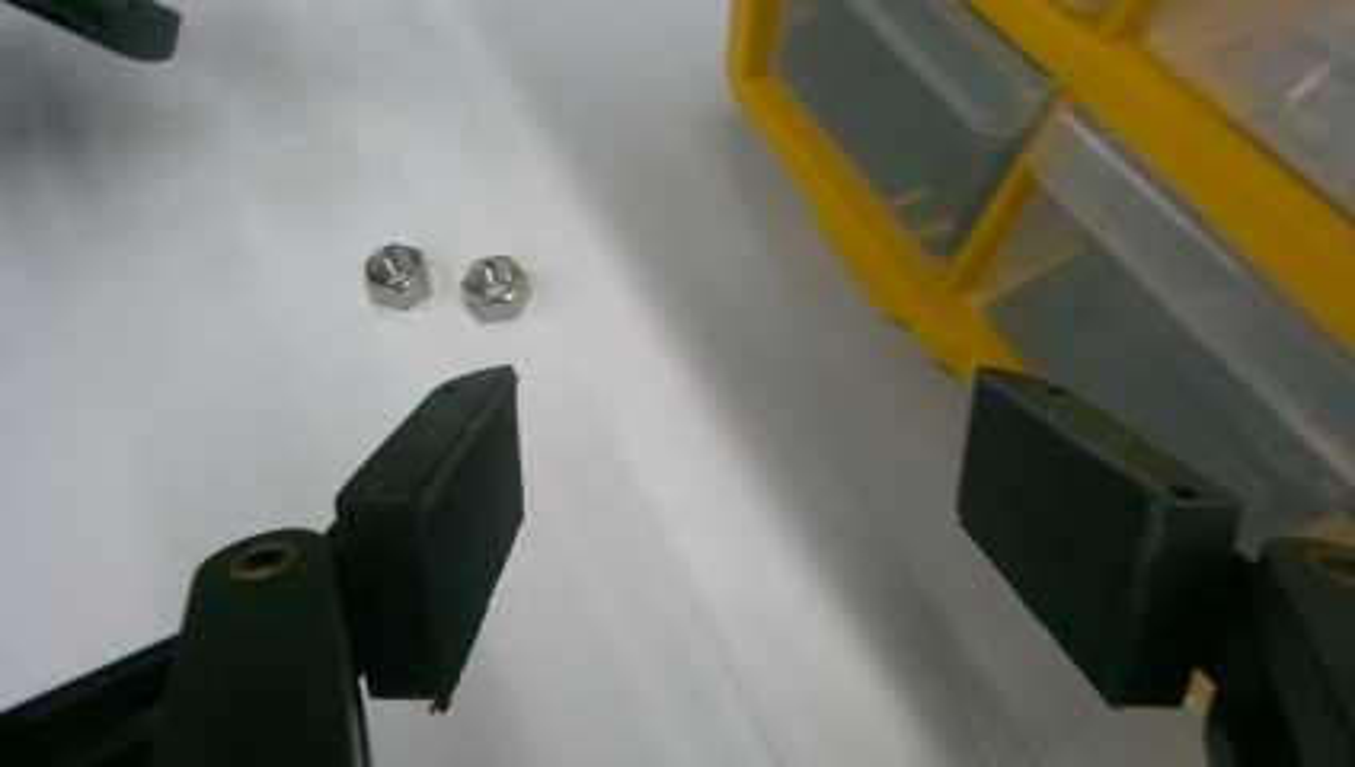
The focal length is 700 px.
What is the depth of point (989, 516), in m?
0.094
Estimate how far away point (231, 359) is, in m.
0.248
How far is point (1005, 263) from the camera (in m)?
0.210
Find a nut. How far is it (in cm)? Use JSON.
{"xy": [397, 276], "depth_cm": 26.2}
